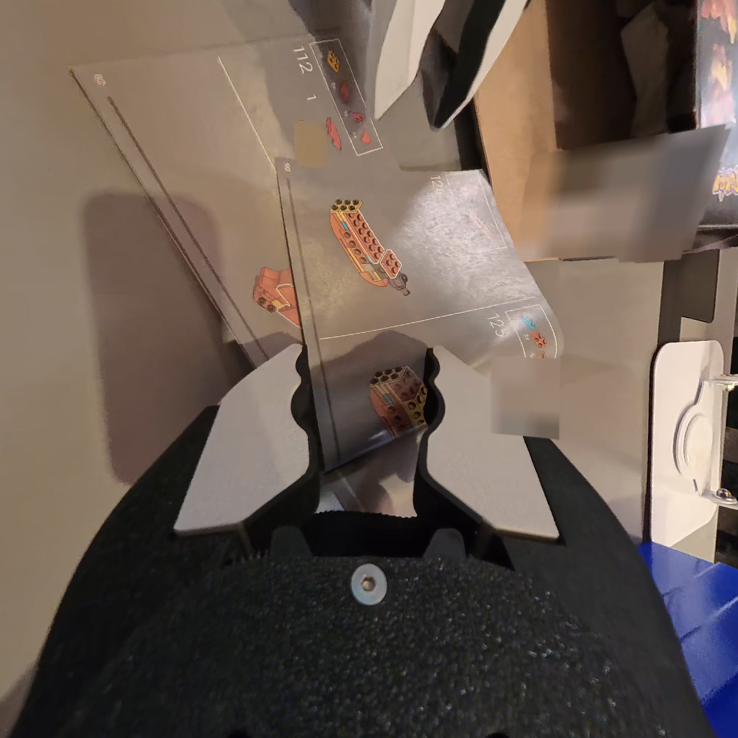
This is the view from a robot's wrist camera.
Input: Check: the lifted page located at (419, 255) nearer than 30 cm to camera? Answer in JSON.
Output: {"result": true}
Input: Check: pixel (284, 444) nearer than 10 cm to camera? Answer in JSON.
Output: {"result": true}
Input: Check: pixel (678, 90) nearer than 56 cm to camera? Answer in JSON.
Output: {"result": true}
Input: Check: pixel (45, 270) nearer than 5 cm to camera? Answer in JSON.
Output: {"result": false}
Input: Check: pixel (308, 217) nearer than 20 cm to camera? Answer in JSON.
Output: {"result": true}
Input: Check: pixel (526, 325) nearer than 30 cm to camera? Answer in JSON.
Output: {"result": true}
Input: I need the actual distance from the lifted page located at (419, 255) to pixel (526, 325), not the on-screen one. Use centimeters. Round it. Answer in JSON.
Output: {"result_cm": 7}
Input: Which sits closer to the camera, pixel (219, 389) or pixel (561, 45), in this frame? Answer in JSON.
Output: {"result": "pixel (219, 389)"}
